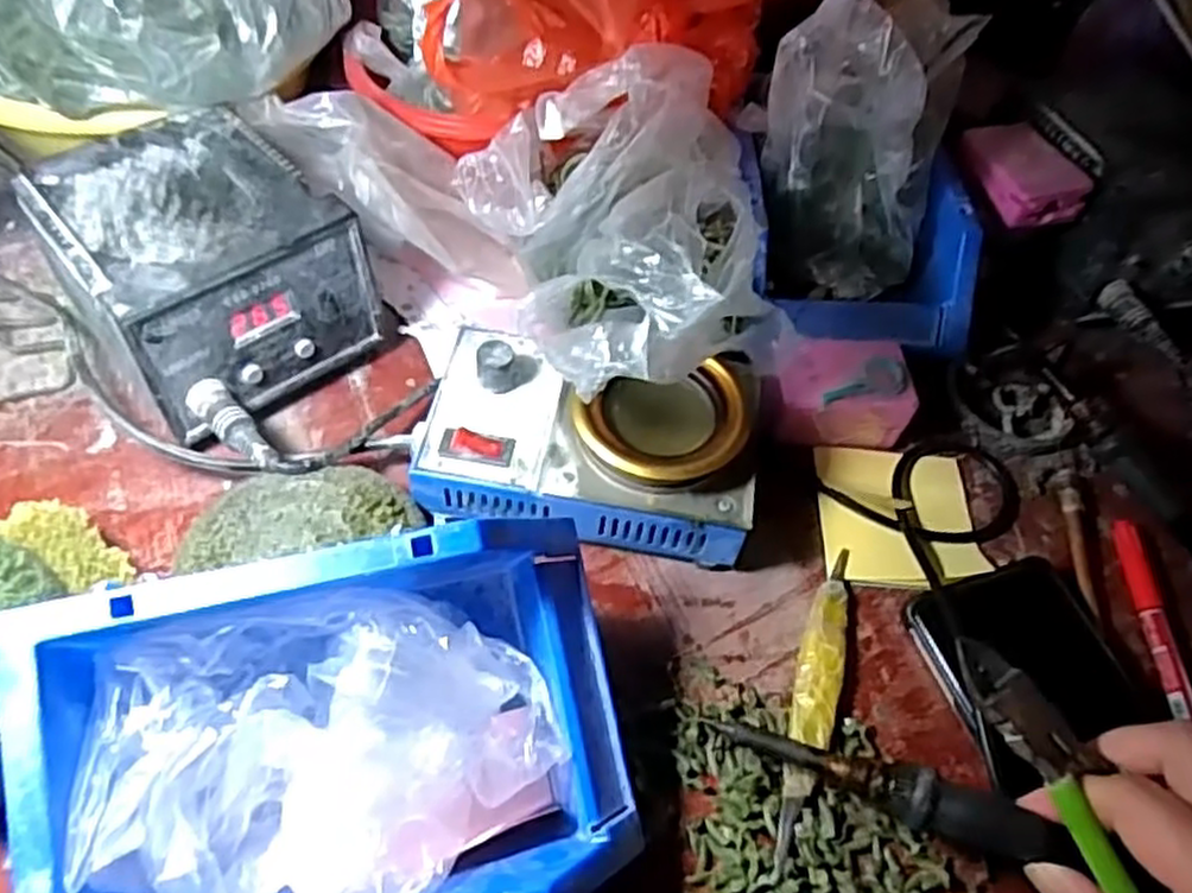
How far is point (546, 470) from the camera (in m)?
0.375
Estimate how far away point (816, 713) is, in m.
0.363
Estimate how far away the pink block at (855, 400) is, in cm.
44.6
